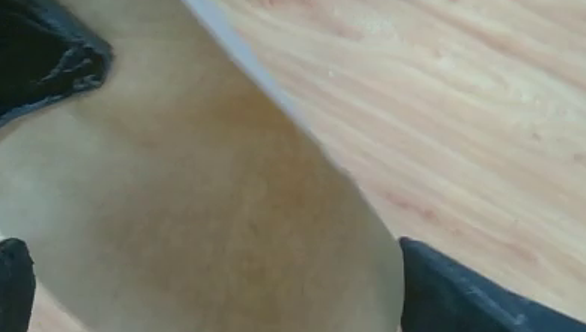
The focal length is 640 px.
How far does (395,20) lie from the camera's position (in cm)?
50.3

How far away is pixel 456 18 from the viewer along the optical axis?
0.503m

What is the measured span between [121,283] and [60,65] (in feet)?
0.195

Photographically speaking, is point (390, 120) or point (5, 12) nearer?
point (5, 12)

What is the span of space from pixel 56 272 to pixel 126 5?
0.070 m

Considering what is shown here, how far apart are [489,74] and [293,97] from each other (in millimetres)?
142

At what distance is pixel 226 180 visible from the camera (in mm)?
172

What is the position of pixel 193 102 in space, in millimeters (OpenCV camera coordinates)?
(-26, -17, 166)

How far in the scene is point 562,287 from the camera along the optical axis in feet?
1.403

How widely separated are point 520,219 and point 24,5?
0.387m

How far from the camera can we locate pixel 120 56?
0.520 feet

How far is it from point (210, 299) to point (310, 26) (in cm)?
36.3

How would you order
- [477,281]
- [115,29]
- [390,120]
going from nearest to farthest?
1. [477,281]
2. [115,29]
3. [390,120]

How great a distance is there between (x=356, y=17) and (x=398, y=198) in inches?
5.85

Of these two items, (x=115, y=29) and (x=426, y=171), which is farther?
(x=426, y=171)

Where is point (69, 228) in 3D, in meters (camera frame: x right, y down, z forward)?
(-0.058, 0.016, 0.162)

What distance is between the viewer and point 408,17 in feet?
1.653

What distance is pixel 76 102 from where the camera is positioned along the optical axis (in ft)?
0.530

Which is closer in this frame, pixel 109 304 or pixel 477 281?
pixel 477 281

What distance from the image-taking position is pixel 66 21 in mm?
137

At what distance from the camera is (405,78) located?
48.4cm

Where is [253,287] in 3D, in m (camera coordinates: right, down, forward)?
(-0.011, 0.032, 0.168)

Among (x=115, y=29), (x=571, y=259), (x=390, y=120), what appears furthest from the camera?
(x=390, y=120)
